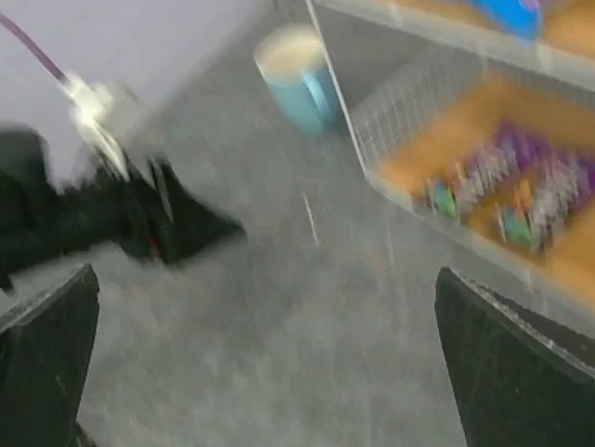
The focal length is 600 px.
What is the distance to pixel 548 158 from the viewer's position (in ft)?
1.856

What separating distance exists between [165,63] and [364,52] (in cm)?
35.2

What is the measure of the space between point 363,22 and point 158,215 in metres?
0.500

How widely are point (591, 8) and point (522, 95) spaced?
1.024 ft

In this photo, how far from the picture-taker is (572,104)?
2.014ft

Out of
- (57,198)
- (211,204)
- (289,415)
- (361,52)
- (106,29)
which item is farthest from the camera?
(106,29)

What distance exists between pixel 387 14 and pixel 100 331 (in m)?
0.453

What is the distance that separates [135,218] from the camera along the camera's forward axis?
0.488 m

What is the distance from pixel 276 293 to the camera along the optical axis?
610 mm

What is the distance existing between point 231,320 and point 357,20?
48.5 centimetres

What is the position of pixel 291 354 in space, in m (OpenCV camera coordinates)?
(-0.006, 0.121, 0.562)

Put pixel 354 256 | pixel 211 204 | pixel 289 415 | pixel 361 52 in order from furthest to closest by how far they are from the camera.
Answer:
pixel 361 52 > pixel 211 204 > pixel 354 256 > pixel 289 415

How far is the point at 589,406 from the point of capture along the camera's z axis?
3.15 inches

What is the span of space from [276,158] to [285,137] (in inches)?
1.42

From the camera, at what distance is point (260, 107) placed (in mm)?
804

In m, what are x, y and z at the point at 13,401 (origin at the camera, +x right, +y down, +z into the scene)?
(-0.048, 0.030, 0.099)

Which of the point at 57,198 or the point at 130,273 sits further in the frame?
the point at 130,273

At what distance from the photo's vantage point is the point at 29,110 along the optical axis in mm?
832

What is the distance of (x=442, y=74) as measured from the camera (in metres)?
0.706

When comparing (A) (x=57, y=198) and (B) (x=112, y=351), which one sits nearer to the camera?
(A) (x=57, y=198)

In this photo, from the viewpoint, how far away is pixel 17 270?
0.461 meters

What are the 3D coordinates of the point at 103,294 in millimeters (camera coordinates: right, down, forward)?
(-226, 82, 690)

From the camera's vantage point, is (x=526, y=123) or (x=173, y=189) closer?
(x=173, y=189)
